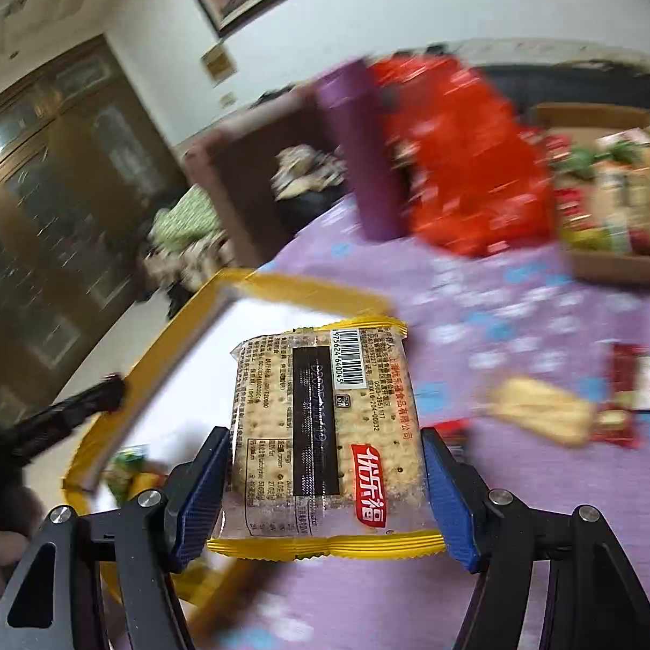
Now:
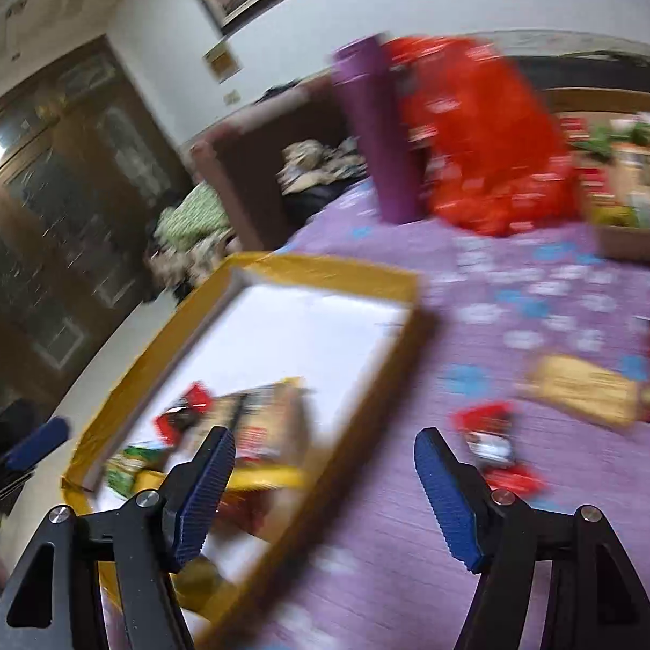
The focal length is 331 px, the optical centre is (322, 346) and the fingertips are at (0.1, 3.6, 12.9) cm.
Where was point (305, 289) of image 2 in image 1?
[287, 306]
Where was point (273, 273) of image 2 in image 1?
[258, 290]
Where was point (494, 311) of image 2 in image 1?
[460, 332]
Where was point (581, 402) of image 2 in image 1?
[538, 421]
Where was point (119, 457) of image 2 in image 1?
[114, 463]
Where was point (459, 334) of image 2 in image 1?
[426, 353]
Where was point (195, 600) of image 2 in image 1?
[184, 590]
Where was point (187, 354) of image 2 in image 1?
[177, 365]
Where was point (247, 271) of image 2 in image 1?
[234, 288]
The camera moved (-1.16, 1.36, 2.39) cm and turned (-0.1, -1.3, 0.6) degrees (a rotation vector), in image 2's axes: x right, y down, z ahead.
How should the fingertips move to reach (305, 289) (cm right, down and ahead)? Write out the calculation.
In image 1: (287, 306)
Lens distortion: small
With the camera's turn undone = (287, 306) rotated by (0.1, 1.3, -0.6) degrees = (294, 306)
Parallax in y = 306 − 289 = 17 px
Pixels from centre = 306 − 346 = -40 px
Depth = (focal length × move down − pixels from centre × move ahead) ÷ parallax = (331 × 1.36 − (-40) × 2.39) ÷ 17 = (450.16 − (-95.6)) ÷ 17 = 545.76 ÷ 17 = 32.1 cm
Right of the camera = (x − centre x) × depth ÷ focal length = (305 − 322) × 32.1 ÷ 331 = -1.6 cm
Down from the camera = (y − centre y) × depth ÷ focal length = (289 − 346) × 32.1 ÷ 331 = -5.5 cm
From the fingertips = (right, down, depth) − fingertips = (-1.6, -5.5, 32.1) − (0.1, 3.6, 12.9) = (-1.7, -9.1, 19.2) cm
Would the fingertips close on that exact spot? no
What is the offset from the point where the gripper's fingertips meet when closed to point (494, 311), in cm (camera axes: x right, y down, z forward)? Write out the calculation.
In image 1: (460, 332)
Lens distortion: too large to triangulate
Depth by eye ≈ 23.0 cm
Right of the camera ≈ 13.3 cm
Down from the camera ≈ -2.7 cm
From the fingertips = (right, down, depth) − fingertips = (13.3, -2.7, 23.0) − (0.1, 3.6, 12.9) = (13.2, -6.3, 10.1) cm
Would the fingertips close on that exact spot? no
